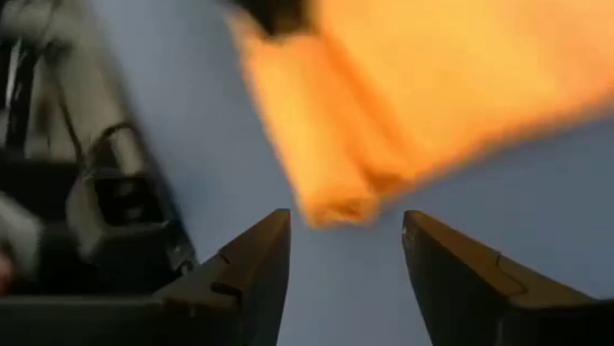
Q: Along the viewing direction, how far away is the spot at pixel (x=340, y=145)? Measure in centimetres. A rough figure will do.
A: About 18 cm
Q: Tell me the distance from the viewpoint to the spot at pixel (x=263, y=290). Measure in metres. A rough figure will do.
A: About 0.07 m
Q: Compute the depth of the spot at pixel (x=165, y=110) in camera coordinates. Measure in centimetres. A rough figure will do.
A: About 29 cm
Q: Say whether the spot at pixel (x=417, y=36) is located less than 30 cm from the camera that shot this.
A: Yes
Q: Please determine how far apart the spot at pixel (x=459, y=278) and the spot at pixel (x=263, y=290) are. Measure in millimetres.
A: About 40 mm
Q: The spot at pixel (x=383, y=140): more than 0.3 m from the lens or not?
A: No
